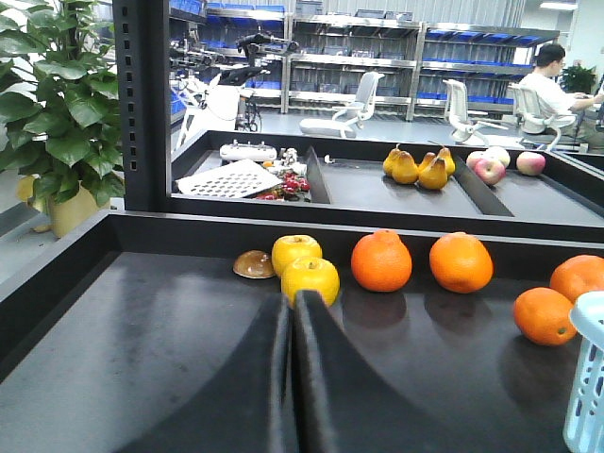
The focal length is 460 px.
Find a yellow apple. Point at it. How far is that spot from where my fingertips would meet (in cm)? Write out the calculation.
Where the fingertips would meet: at (295, 324), depth ~ 12.0 cm
Yellow apple: at (310, 280), depth ~ 63.6 cm
Forward = object depth - fingertip depth = 63.6 - 12.0 = 51.6 cm
Right of the fingertips ~ 2.1 cm
Down from the fingertips ~ 7.0 cm
Total distance = sqrt(forward**2 + right**2 + down**2) = sqrt(51.6**2 + 2.1**2 + 7.0**2) = 52.1 cm
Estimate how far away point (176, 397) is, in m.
0.49
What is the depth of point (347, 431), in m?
0.06
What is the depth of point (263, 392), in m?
0.07
